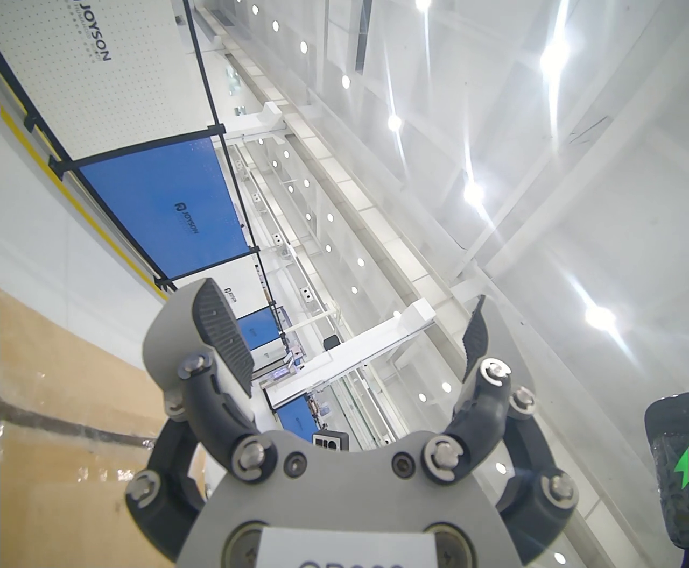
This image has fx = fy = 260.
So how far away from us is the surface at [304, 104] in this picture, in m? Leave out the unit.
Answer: 11.11
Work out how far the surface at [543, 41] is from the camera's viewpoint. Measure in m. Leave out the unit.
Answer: 4.80
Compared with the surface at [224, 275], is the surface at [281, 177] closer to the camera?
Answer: No.
